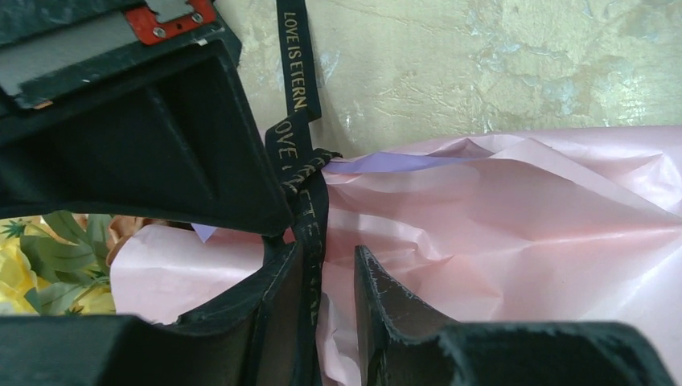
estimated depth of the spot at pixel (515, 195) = 15.4 centimetres.
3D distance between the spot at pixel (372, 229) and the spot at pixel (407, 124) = 10.0 centimetres.
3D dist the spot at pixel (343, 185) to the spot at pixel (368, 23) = 16.0 centimetres.
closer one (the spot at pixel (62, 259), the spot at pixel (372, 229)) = The spot at pixel (372, 229).
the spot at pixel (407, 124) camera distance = 24.0 centimetres.
